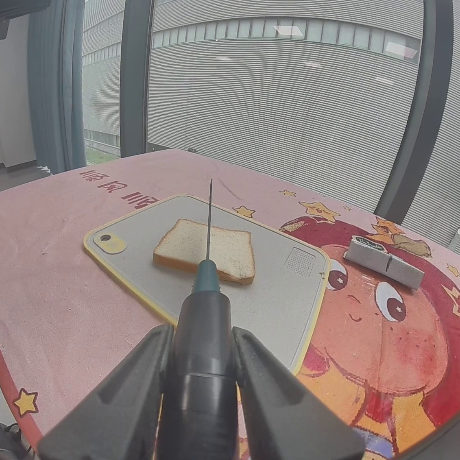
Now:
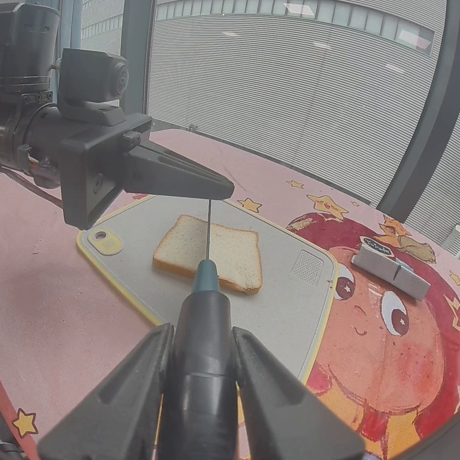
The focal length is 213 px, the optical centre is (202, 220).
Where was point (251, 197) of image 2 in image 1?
[245, 205]
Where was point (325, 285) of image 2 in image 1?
[317, 276]
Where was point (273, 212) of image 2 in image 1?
[266, 217]
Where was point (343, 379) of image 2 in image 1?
[341, 361]
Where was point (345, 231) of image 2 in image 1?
[337, 231]
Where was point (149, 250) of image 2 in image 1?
[150, 248]
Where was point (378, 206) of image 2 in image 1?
[373, 212]
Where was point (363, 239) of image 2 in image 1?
[355, 237]
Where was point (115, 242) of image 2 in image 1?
[119, 243]
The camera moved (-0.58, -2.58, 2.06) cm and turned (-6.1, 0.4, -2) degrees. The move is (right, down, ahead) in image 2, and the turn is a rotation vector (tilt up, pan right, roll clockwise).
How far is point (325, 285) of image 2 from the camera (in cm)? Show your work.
Same point in image 1: (317, 276)
Lens distortion: too large to triangulate
Depth by eye ≈ 20.9 cm
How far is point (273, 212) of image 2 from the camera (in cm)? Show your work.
Same point in image 1: (266, 217)
Lens distortion: small
With the camera's turn undone = (266, 217) rotated by (6.1, -0.4, 2) degrees = (265, 196)
Disparity in y = 196 - 212 = -16 px
Pixels from centre = 196 - 220 = -24 px
Depth = (focal length · move down - pixels from centre · move ahead) / disparity = (213 · (-2.58) - (-24) · 2.06) / (-16) = (-549.54 - (-49.44)) / (-16) = -500.1 / (-16) = 31.3 cm
